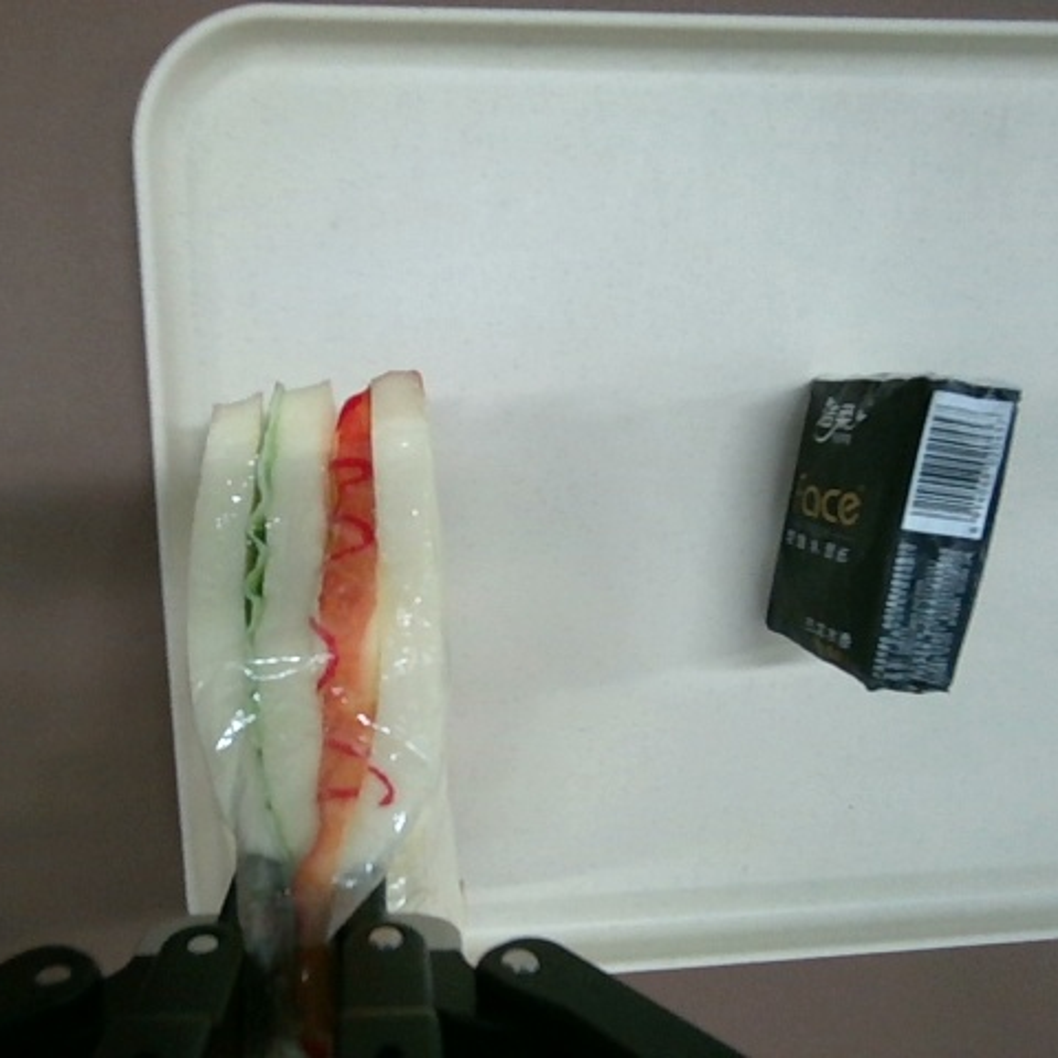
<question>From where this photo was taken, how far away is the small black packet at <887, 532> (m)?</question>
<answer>I'd say 0.214 m.</answer>
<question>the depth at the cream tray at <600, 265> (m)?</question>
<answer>I'd say 0.236 m.</answer>
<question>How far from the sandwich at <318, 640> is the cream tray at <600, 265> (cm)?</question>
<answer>15.1 cm</answer>
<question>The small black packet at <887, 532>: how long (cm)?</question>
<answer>I'd guess 7.7 cm.</answer>
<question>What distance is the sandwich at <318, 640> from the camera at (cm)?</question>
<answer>About 13.6 cm.</answer>
